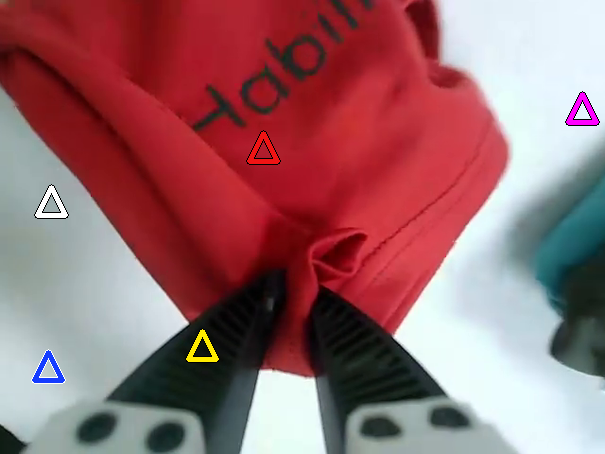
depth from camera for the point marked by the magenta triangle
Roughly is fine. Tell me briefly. I'd estimate 17 cm.
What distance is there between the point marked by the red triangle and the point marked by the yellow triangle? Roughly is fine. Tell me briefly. Around 8 cm.
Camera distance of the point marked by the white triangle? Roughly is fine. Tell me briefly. About 19 cm from the camera.
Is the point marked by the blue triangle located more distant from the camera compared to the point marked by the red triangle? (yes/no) Yes
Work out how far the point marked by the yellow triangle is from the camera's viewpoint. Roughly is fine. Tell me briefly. The depth is 10 cm.
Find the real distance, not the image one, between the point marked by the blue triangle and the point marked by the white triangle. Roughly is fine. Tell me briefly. About 9 cm apart.
